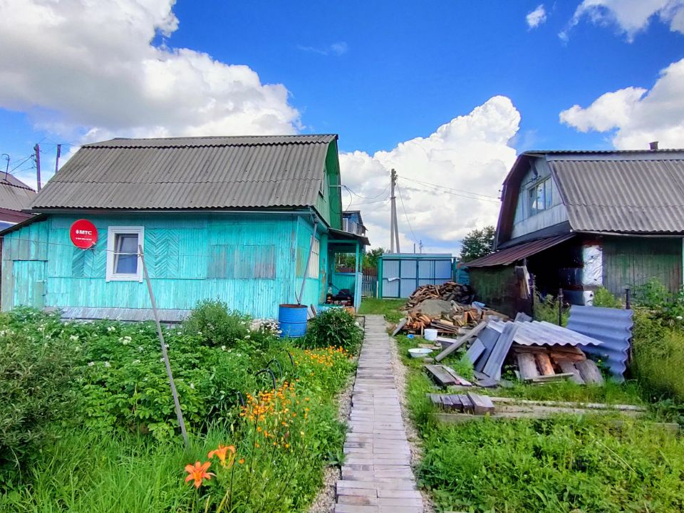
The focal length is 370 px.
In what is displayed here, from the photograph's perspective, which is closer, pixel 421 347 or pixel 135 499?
pixel 135 499

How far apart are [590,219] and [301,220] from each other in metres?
7.28

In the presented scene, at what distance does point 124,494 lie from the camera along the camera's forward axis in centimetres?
251

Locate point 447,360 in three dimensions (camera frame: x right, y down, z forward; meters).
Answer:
(1.98, 1.98, 7.12)

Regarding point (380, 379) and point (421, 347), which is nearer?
point (380, 379)

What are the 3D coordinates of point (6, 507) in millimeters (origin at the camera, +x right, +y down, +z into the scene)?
(-2173, 1624, 2389)

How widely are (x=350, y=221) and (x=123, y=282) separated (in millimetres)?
18226

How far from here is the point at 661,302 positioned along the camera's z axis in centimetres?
686

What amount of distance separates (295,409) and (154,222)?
22.1 feet

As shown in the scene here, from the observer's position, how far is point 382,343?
26.9 ft

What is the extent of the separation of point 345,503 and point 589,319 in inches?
235

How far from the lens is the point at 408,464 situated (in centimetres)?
355

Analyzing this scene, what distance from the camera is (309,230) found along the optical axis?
9.48 meters

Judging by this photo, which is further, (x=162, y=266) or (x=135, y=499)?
(x=162, y=266)

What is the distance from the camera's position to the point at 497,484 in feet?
10.6

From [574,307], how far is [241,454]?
7096mm

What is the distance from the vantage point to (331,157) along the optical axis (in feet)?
39.5

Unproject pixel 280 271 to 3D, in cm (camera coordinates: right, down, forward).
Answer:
(-139, 33, 838)

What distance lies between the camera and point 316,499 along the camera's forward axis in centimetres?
310

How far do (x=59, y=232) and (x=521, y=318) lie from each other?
445 inches

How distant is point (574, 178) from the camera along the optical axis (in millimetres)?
10867

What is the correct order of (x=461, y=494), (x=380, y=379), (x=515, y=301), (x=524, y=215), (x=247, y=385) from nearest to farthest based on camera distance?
(x=461, y=494), (x=247, y=385), (x=380, y=379), (x=515, y=301), (x=524, y=215)

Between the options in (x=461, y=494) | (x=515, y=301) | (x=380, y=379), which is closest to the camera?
(x=461, y=494)
